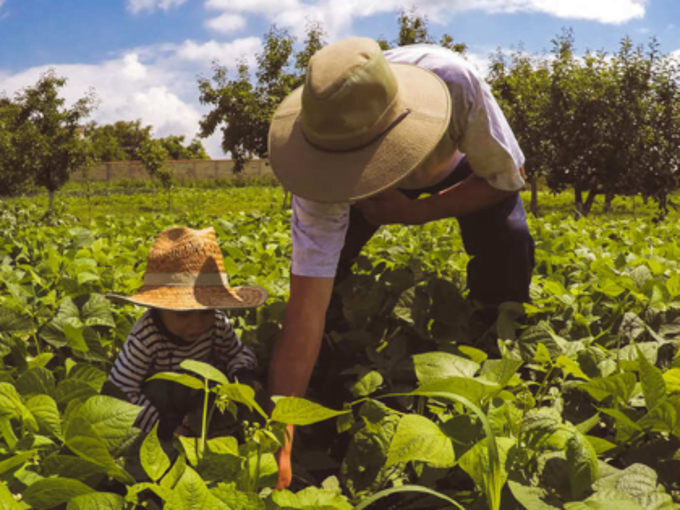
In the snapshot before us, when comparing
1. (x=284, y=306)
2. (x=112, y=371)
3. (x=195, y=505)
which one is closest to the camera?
(x=195, y=505)

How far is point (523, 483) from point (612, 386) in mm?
407

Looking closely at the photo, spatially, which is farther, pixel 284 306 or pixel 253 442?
pixel 284 306

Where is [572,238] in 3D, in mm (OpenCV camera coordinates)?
(1453, -100, 4732)

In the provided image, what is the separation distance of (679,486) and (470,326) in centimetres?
129

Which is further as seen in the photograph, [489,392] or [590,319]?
[590,319]

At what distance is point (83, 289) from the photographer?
9.31 ft

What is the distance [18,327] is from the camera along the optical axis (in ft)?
7.01

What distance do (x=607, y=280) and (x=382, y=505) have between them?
1.23m

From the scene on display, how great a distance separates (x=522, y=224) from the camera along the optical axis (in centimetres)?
307

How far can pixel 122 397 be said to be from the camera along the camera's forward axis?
1.99m

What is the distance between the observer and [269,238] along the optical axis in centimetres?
478

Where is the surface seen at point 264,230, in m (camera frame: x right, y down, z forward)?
(-0.57, -0.18, 5.37)

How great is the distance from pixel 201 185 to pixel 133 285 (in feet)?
162

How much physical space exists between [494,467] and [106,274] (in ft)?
7.79

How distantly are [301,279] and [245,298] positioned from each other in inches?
14.5

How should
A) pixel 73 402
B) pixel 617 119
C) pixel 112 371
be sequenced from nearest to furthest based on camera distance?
pixel 73 402
pixel 112 371
pixel 617 119

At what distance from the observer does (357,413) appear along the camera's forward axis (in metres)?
2.36

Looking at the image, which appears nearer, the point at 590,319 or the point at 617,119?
the point at 590,319

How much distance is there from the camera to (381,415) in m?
1.87

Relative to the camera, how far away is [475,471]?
1.36 meters

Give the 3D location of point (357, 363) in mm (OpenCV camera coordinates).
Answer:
(61, 414, 2772)

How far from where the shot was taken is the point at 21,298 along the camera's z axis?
2.50m
